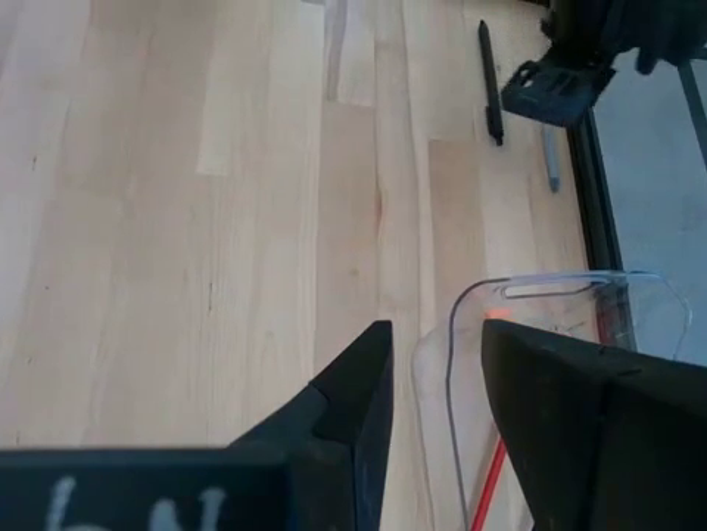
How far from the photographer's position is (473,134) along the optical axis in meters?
0.438

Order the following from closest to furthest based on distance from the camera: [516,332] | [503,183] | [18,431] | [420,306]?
[516,332] → [18,431] → [420,306] → [503,183]

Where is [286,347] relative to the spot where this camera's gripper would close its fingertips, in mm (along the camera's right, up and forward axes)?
(-67, -40, 242)

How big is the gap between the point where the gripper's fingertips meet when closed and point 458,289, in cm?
28.7

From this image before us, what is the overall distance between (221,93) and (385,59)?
0.152 metres

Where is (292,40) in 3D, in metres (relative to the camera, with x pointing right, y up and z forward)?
(-0.054, 0.200, 0.434)

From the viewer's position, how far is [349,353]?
0.289ft

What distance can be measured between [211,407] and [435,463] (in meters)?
0.160

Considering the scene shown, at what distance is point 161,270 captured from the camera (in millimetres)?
352

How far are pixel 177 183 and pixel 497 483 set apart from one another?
0.323m

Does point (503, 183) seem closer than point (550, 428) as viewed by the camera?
No

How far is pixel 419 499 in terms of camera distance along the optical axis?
13.09 inches

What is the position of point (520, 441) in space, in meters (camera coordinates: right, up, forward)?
(0.029, -0.031, 0.082)

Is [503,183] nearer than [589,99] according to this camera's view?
No

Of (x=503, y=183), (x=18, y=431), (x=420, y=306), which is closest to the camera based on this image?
(x=18, y=431)

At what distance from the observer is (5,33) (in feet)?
1.272

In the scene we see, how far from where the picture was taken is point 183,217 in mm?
367

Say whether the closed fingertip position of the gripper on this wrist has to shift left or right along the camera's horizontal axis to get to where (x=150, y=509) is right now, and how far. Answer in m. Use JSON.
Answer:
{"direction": "left", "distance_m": 0.035}

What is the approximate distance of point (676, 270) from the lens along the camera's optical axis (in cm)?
144.4

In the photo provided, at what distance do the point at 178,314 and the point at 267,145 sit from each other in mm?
150

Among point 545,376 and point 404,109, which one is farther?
point 404,109

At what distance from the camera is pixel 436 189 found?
413 millimetres

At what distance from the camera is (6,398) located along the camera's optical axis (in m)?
0.313

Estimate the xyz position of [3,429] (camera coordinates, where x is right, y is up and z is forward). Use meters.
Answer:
(-0.209, -0.099, 0.307)

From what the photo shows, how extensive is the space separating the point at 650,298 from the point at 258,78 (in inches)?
15.25

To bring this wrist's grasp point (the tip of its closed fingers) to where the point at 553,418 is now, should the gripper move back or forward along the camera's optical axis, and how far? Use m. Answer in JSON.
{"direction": "back", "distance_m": 0.038}

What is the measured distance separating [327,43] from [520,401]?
0.426 meters
